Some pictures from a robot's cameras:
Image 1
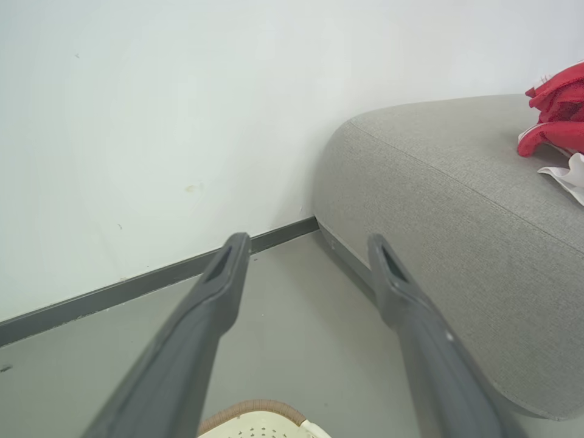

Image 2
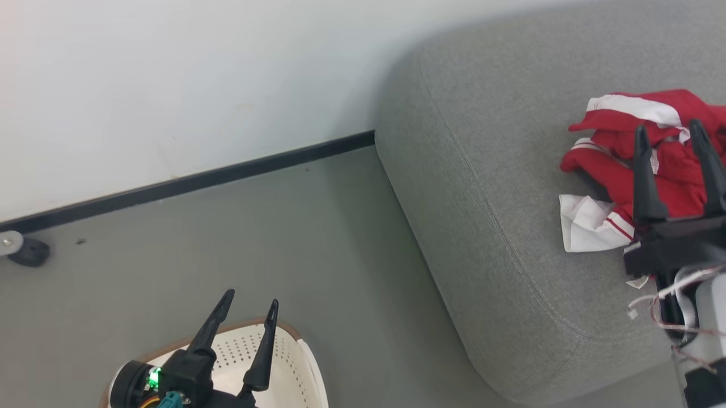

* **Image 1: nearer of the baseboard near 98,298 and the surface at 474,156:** the surface at 474,156
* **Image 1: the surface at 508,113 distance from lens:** 21.6 inches
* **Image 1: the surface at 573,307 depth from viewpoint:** 11.6 inches
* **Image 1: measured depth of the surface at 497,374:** 14.7 inches
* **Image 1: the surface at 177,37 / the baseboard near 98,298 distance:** 18.3 inches
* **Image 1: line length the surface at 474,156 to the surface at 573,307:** 8.9 inches
